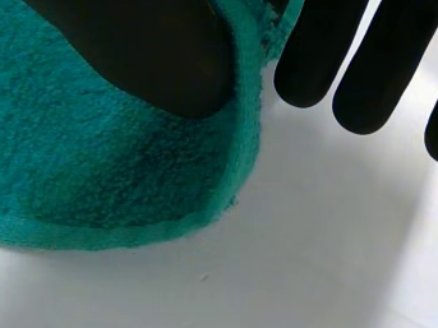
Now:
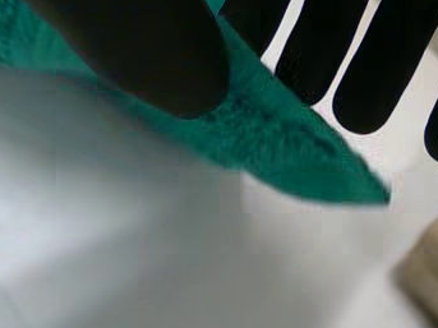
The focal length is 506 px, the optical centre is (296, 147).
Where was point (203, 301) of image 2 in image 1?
[336, 150]
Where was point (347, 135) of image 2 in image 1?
out of view
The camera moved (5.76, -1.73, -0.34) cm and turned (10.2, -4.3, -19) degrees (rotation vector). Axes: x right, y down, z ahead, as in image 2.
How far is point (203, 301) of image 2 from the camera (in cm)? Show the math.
Match in image 1: (336, 150)
Lens distortion: small
Corrected for the turn = (336, 150) rotated by (-10.2, 4.3, 19) degrees = (357, 260)
Parallax in x = 357 - 203 = 154 px
Pixels from centre = 357 - 296 = 61 px
Depth = (focal length * move right - pixels from centre * move ahead) / parallax = (506 * 5.76 - 61 * (-0.34)) / 154 = (2914.56 - (-20.74)) / 154 = 2935.3 / 154 = 19.1 cm
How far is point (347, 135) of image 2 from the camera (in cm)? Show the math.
Match in image 1: out of view, so can't triangulate
Depth ~ 33.8 cm
